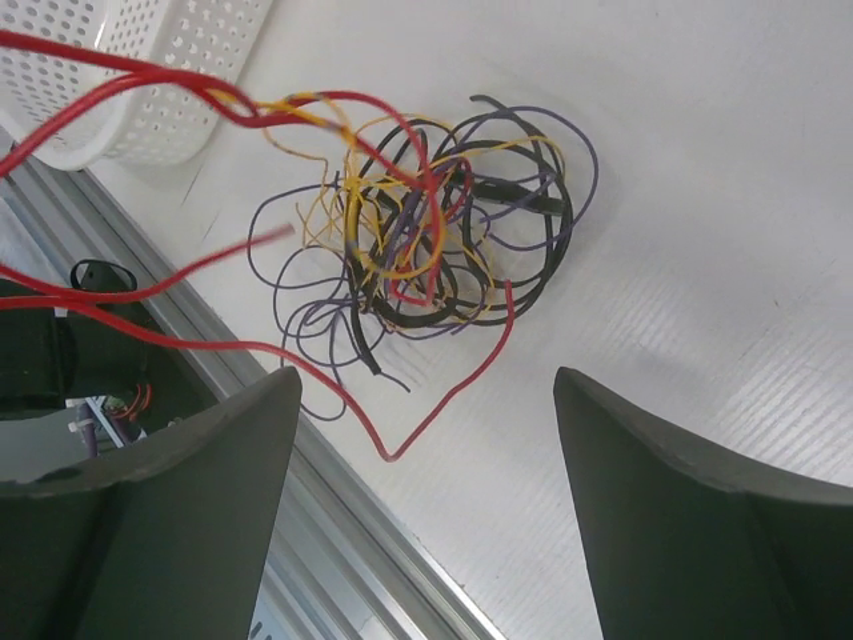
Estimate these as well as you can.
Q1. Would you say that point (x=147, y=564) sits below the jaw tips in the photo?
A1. Yes.

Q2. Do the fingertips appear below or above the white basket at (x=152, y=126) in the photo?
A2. In the photo, the fingertips are below the white basket at (x=152, y=126).

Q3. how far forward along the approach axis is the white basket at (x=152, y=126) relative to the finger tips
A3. Approximately 25.2 cm.

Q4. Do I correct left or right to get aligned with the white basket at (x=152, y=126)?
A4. Pretty sure it's left.

